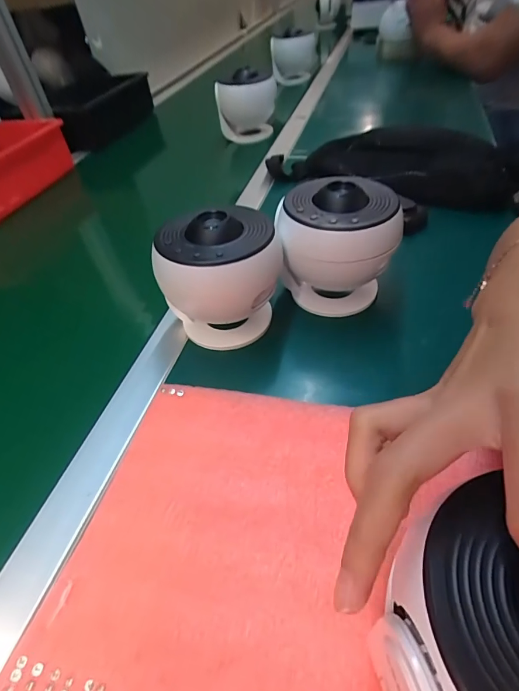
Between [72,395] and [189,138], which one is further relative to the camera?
[189,138]

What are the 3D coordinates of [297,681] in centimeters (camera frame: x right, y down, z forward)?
(2.0, 17.5, 20.1)

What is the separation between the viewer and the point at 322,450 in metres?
0.29

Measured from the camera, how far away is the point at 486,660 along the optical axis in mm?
119

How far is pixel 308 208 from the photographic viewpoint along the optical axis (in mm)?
343

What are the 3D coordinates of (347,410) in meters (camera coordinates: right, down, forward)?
(0.070, 0.052, 0.307)

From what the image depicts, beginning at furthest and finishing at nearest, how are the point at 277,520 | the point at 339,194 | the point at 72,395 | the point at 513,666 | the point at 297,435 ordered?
1. the point at 72,395
2. the point at 339,194
3. the point at 297,435
4. the point at 277,520
5. the point at 513,666

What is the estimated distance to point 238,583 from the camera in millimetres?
234

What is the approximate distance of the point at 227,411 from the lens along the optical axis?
12.56 inches

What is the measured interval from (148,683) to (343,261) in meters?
0.31

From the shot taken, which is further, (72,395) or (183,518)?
(72,395)

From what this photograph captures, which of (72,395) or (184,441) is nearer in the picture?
(184,441)

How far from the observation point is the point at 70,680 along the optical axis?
211mm

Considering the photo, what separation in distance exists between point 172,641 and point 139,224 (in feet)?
4.54

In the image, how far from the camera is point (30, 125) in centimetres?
77.9

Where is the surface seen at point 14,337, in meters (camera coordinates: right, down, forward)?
(-0.494, -0.017, 0.780)

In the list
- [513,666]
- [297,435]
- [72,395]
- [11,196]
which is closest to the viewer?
[513,666]

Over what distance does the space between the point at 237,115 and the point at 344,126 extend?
25.5 centimetres

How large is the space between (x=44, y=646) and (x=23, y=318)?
691mm

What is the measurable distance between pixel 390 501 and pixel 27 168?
819 millimetres

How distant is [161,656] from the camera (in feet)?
0.70

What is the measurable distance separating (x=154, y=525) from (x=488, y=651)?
20.1cm

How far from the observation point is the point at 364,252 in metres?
0.33
